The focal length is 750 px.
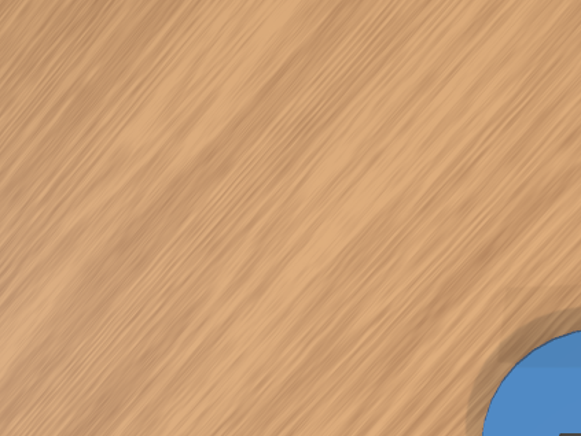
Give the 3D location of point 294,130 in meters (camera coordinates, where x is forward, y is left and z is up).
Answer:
(0.279, -0.002, 0.033)

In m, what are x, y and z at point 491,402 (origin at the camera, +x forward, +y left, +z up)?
(0.259, -0.069, -0.064)

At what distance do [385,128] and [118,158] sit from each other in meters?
0.105

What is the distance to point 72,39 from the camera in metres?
0.301

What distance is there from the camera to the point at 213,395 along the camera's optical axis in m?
0.286

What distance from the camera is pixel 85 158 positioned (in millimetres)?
299

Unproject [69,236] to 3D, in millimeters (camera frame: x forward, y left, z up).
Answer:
(301, 87, -7)

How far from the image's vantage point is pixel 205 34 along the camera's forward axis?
0.287 m

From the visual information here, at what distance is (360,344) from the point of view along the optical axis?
0.272 m

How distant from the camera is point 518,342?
10.20 inches

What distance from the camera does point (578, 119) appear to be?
0.254m

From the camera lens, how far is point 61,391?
0.301 m

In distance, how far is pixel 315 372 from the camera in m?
0.277
